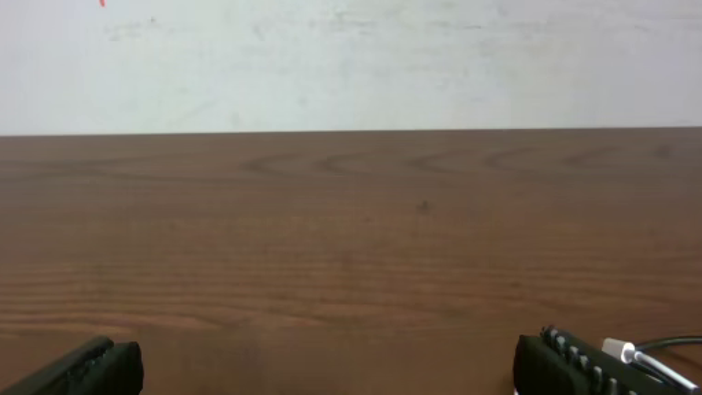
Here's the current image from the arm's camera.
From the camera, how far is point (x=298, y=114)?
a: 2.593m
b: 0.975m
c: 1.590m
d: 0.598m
d

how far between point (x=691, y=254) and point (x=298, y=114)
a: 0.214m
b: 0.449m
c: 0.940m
b

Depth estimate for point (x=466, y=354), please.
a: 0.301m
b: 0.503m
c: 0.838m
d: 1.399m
a

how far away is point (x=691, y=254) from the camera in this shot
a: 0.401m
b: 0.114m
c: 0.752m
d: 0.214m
a

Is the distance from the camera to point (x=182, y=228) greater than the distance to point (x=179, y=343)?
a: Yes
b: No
a

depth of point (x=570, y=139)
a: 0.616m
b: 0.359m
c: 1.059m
a

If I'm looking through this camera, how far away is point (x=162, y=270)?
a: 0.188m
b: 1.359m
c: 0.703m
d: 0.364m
d

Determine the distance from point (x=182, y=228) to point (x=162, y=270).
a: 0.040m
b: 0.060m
b

